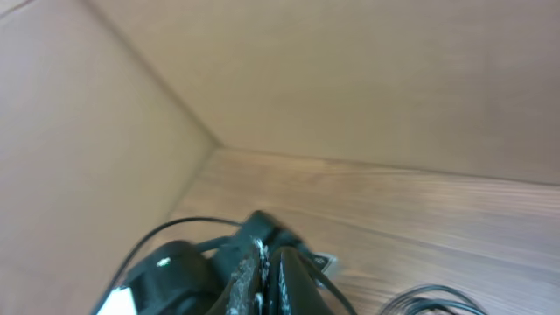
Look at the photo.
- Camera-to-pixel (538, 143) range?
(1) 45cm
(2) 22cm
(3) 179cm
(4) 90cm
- 1
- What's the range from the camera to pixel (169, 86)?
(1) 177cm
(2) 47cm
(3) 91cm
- 3
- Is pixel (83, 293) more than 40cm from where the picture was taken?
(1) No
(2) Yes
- 2
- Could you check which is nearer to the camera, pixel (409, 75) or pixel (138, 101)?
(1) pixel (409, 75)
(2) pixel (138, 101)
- 1
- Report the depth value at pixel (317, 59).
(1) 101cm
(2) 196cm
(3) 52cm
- 3
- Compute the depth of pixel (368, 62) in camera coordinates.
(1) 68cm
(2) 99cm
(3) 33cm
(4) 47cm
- 4
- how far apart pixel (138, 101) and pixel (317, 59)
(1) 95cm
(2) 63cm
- 2
